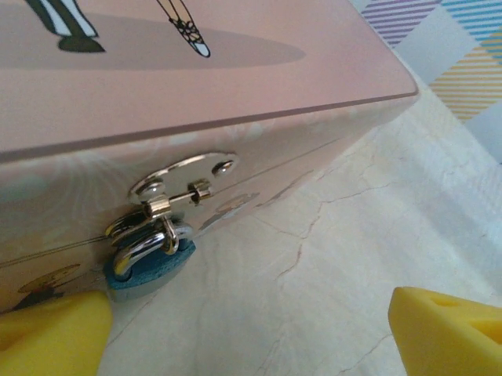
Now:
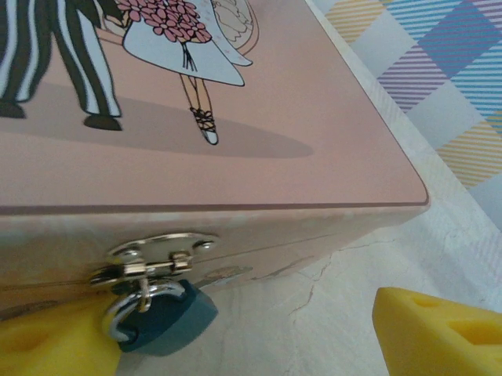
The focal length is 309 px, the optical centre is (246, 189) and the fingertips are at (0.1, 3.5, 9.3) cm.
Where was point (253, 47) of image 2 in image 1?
out of view
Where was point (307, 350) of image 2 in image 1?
[298, 314]
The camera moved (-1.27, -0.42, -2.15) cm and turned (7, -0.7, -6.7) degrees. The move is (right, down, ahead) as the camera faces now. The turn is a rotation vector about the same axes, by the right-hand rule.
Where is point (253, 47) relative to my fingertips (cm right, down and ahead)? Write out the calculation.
Match in image 1: out of view, so can't triangulate
Depth by eye ~ 11.6 cm
Right of the camera = (x - centre x) * depth / focal length = (253 - 246) * 11.6 / 309 = 0.3 cm
Down from the camera = (y - centre y) * depth / focal length = (47 - 189) * 11.6 / 309 = -5.3 cm
Offset = (right, down, depth) - fingertips = (0.3, -5.3, 11.6) - (0.1, 3.5, 9.3) = (0.2, -8.8, 2.3) cm
Between the fingers? no
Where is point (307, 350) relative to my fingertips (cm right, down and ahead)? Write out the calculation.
Match in image 1: (298, 314)
Lens distortion: small
With the camera's turn undone = (298, 314) rotated by (-7, 0.7, 6.7) degrees = (287, 367)
Disparity in x = 287 - 307 = -20 px
Pixels from centre = 287 - 246 = 41 px
Depth = (focal length * move right - pixels from centre * move ahead) / disparity = (309 * (-1.27) - 41 * (-2.15)) / (-20) = (-392.43 - (-88.15)) / (-20) = -304.28 / (-20) = 15.2 cm
Right of the camera = (x - centre x) * depth / focal length = (307 - 246) * 15.2 / 309 = 3.0 cm
Down from the camera = (y - centre y) * depth / focal length = (350 - 189) * 15.2 / 309 = 7.9 cm
Offset = (right, down, depth) - fingertips = (3.0, 7.9, 15.2) - (0.1, 3.5, 9.3) = (2.9, 4.4, 5.9) cm
Between the fingers? no
